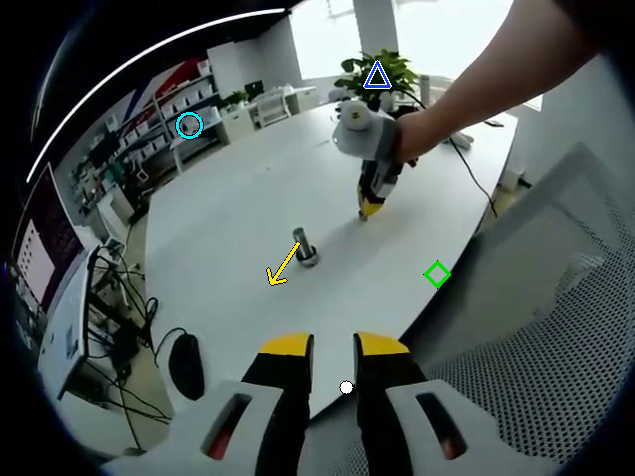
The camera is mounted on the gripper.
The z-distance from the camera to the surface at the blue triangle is 29.6 inches.
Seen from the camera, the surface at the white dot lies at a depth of 8.3 inches.
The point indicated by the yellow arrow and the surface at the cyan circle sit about 208.3 inches from each other.
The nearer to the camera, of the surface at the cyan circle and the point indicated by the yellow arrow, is the point indicated by the yellow arrow.
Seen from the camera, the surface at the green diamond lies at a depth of 11.6 inches.
